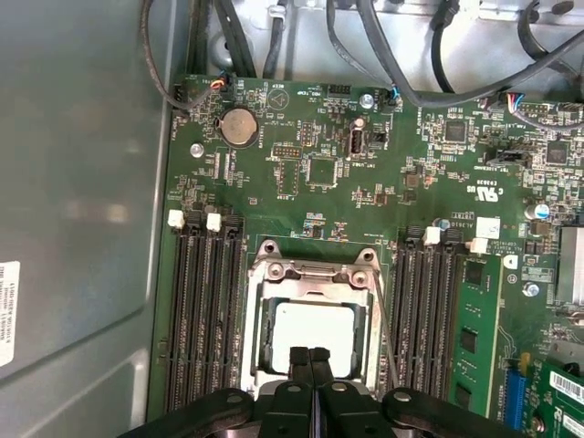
The picture puts point (127, 318) at a depth of 178 millimeters.
As the crow flies, point (429, 48) to point (456, 411) is 199 millimeters.
In this image, the depth of point (429, 48) is roughly 216 millimeters.
The distance from the camera to point (456, 411) is 100 millimeters.
